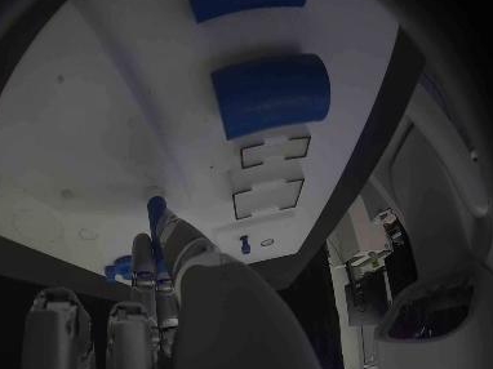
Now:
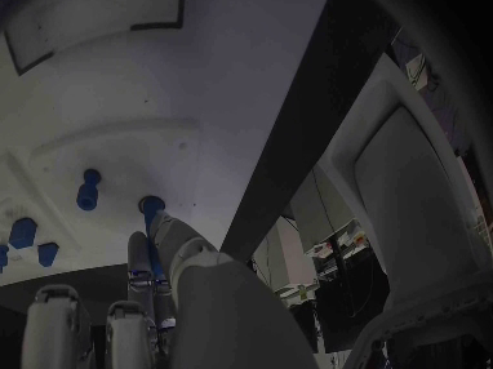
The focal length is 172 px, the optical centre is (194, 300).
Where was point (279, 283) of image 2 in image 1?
[349, 252]
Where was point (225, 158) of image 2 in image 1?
[303, 218]
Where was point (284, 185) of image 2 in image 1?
[335, 217]
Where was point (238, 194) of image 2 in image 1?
[309, 227]
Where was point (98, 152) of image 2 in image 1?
[250, 229]
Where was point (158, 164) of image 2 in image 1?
[274, 228]
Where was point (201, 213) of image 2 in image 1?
[290, 238]
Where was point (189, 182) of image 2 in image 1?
[286, 231]
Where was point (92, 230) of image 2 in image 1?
[232, 254]
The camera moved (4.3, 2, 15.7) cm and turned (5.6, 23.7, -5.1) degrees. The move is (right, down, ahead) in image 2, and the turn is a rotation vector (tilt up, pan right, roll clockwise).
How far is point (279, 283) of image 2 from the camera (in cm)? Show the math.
Same point in image 1: (349, 252)
Lens distortion: too large to triangulate
Depth ~ 134.3 cm
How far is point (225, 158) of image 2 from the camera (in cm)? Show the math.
Same point in image 1: (303, 218)
Lens distortion: too large to triangulate
Depth ~ 10.6 cm
